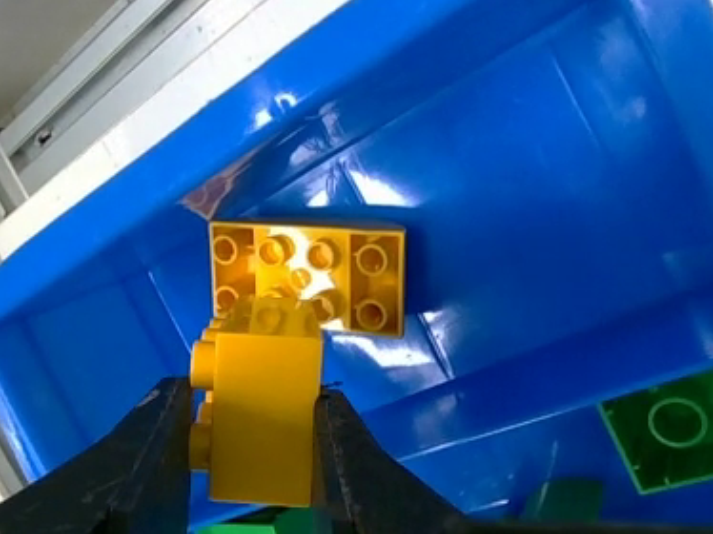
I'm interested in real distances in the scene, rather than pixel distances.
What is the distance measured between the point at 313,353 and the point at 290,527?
0.370 ft

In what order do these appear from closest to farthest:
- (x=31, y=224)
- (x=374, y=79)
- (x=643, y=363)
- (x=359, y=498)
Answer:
(x=359, y=498) < (x=374, y=79) < (x=643, y=363) < (x=31, y=224)

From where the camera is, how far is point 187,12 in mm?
271

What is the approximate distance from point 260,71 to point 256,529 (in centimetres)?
13.7

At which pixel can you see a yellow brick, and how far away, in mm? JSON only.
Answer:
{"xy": [264, 374], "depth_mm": 132}

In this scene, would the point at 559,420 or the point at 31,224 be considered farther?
the point at 31,224

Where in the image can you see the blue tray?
(673, 123)

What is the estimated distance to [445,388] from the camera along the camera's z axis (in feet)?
0.763

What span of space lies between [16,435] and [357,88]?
0.139m

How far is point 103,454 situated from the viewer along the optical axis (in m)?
0.098

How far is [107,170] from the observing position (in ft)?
0.913

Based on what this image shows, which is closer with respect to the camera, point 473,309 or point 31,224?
point 473,309

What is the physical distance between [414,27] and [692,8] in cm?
4.4

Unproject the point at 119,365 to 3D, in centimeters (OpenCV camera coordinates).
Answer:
(-7.9, 3.3, 24.3)

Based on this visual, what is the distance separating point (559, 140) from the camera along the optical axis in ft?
0.683

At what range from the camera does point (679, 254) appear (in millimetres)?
203

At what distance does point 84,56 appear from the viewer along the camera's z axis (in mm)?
295

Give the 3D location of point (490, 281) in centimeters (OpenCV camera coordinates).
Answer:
(3.9, 0.4, 22.3)

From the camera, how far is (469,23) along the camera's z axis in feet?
0.495
